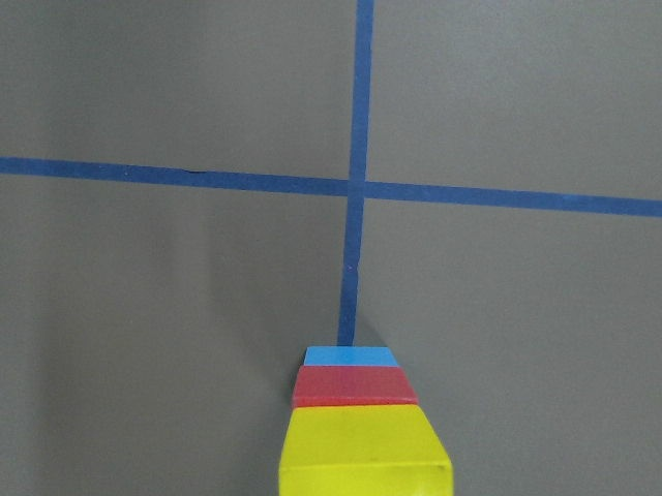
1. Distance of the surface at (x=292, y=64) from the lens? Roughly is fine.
roughly 11 inches
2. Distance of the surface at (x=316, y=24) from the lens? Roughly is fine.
roughly 11 inches
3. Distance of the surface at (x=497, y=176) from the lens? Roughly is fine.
roughly 11 inches
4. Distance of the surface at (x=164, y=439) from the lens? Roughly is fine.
roughly 11 inches
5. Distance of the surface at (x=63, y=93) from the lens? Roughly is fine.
roughly 11 inches
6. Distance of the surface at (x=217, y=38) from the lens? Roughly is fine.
roughly 11 inches
